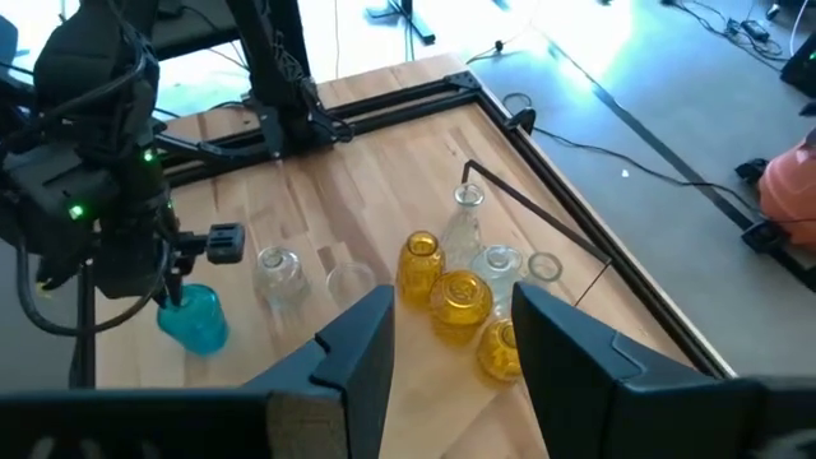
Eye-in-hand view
A speaker who always confuses left and right asks for 'the left one' of the blue vase at pixel (191, 320) and the yellow vase at pixel (421, 268) in this picture. Which do they actually want, the yellow vase at pixel (421, 268) or the blue vase at pixel (191, 320)? Answer in JSON.
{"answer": "the yellow vase"}
Sweeping a sheet leftward across the whole view, which ends up covered first: the blue vase at pixel (191, 320) or the yellow vase at pixel (421, 268)? Answer in JSON.
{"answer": "the yellow vase"}
